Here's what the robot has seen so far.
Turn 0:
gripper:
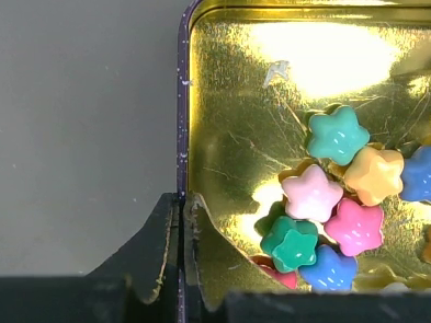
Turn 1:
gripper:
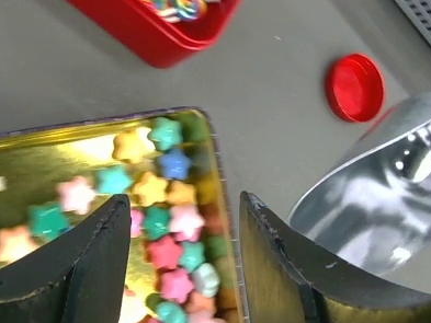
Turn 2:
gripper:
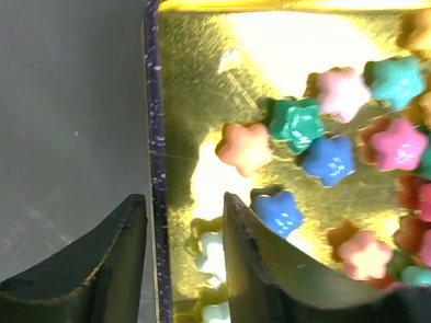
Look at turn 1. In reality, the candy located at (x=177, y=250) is 2.3 cm wide.
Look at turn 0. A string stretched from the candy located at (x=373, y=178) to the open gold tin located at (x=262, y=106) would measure 5.2 cm.
